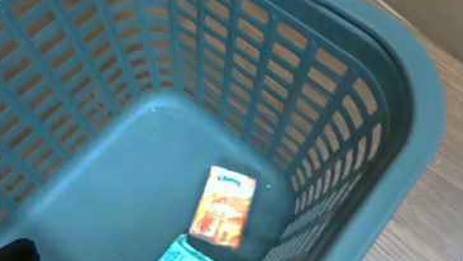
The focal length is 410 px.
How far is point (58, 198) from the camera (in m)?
0.442
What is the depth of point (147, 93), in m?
0.490
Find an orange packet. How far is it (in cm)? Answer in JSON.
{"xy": [220, 218], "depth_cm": 41.6}
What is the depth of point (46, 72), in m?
0.350
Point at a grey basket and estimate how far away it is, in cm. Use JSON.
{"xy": [124, 51], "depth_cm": 41.3}
